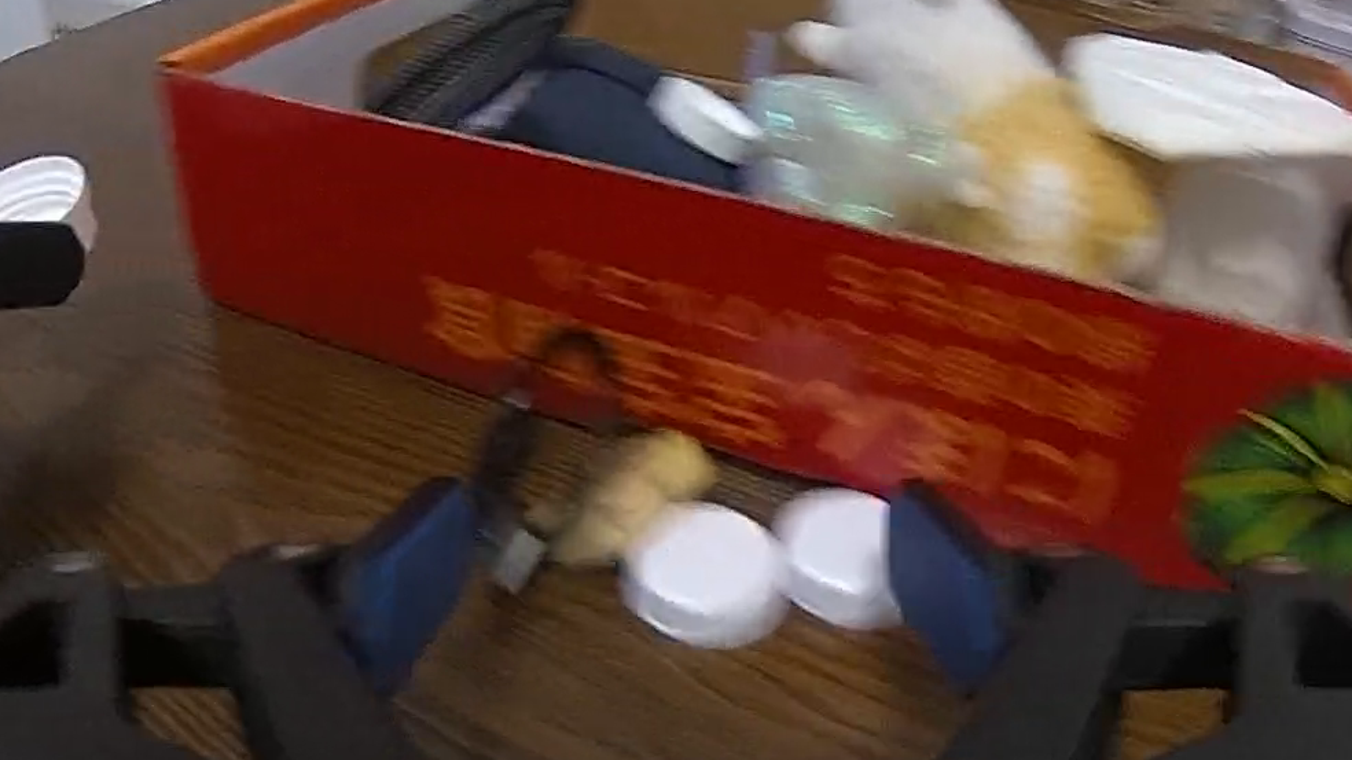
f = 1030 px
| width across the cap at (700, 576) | 1.2 inches. |
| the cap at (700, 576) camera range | 7.4 inches. |
